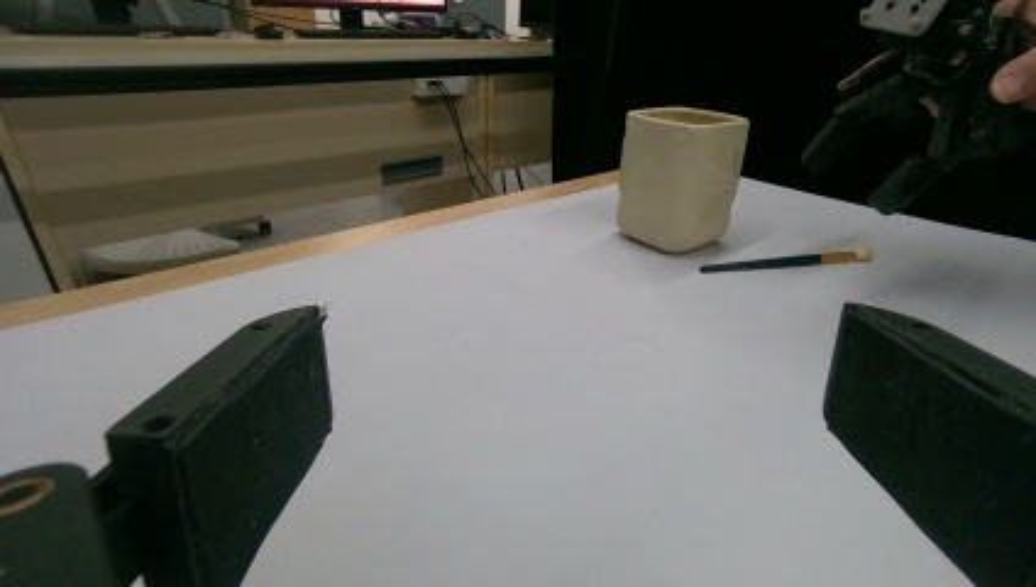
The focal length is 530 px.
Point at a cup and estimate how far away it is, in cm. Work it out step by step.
Position in the image: (685, 143)
Endpoints: (618, 171), (737, 188)
Apparent span = sqrt((737 - 618)^2 + (188 - 171)^2) = 120 px
Real span ≈ 10.0 cm
Depth = focal length * real span / apparent span = 530 * 10.0 / 120 = 44.2 cm
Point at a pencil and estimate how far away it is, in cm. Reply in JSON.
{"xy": [866, 253], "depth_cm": 45.2}
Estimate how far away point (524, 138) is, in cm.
178.6
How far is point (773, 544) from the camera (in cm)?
19.9
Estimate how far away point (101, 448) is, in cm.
23.6
